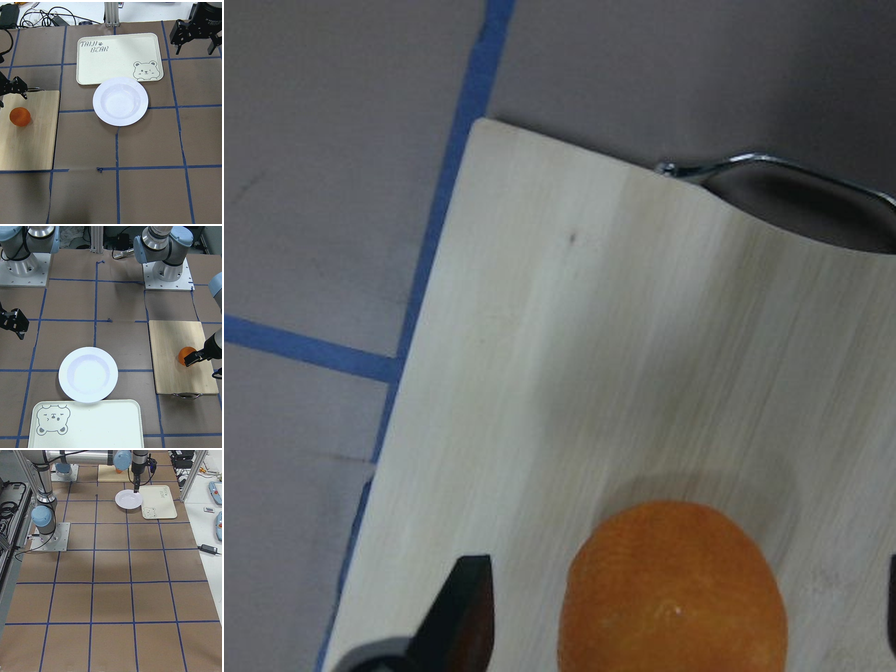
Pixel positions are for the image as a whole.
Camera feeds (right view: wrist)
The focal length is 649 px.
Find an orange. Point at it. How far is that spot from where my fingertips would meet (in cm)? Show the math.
Where the fingertips would meet: at (685, 571), depth ≈ 16.0 cm
Orange: at (673, 590), depth ≈ 18.4 cm
Forward = object depth - fingertip depth = 18.4 - 16.0 = 2.4 cm
Right of the fingertips ≈ -0.1 cm
Down from the fingertips ≈ 1.4 cm
Straight-line distance = sqrt(forward^2 + right^2 + down^2) = sqrt(2.4^2 + (-0.1)^2 + 1.4^2) = 2.8 cm
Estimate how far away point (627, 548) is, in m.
0.198
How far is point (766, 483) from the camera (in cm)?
24.3
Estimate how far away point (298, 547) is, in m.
0.254
